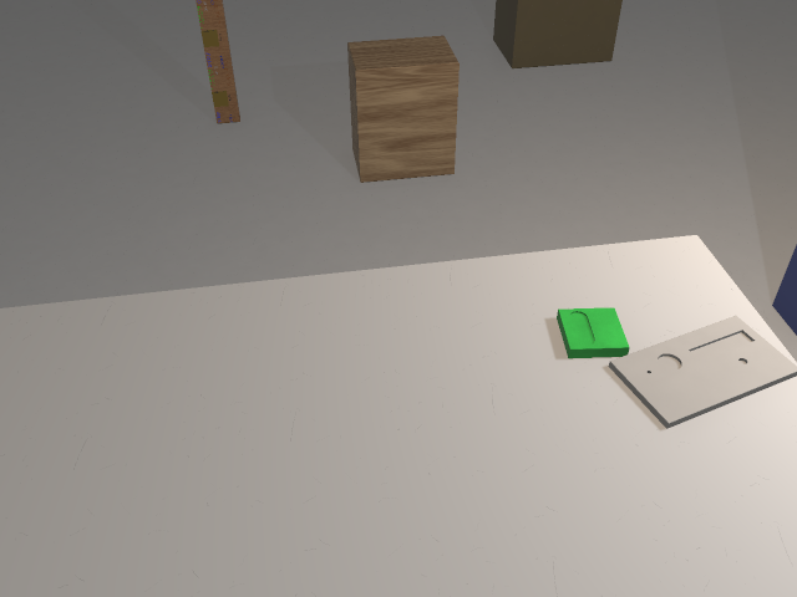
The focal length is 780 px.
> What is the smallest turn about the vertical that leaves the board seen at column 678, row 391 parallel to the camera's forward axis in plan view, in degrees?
about 66 deg
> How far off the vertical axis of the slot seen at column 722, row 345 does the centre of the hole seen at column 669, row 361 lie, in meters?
about 0.085m
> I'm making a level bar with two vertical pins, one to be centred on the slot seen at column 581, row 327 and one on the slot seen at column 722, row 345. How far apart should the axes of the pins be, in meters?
about 0.187m
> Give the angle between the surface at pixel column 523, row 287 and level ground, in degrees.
about 0 deg
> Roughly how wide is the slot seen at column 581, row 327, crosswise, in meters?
about 0.025m
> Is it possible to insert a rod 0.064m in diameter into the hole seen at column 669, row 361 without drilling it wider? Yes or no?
no
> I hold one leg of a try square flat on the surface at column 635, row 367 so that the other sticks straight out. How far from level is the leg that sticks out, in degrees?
about 90 deg
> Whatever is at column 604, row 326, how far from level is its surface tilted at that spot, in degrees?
about 0 deg
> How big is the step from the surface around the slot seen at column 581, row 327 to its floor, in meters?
about 0.003m
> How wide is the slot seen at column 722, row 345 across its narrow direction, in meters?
about 0.024m
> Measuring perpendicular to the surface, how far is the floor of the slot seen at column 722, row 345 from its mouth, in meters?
about 0.005m
